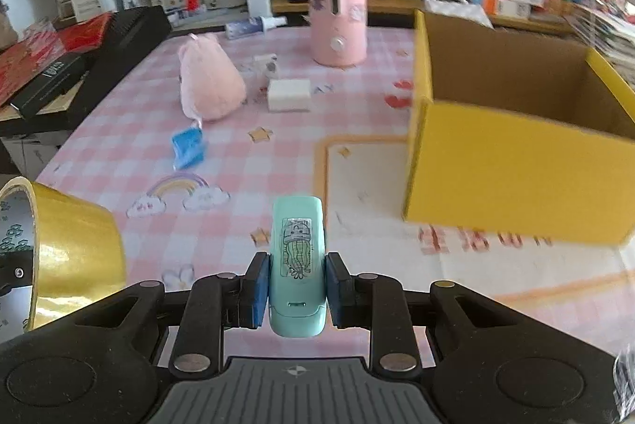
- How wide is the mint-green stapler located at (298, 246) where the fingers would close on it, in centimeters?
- About 1.8 cm across.
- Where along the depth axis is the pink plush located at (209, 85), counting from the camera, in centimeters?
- About 38.3 cm.
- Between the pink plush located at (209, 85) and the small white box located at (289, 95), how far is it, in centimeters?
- Somewhere around 9.5 cm.
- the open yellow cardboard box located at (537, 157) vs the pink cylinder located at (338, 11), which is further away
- Looks like the pink cylinder.
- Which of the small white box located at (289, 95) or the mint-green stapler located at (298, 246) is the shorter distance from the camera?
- The mint-green stapler, it seems.
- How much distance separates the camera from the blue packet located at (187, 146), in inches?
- 14.3 in.
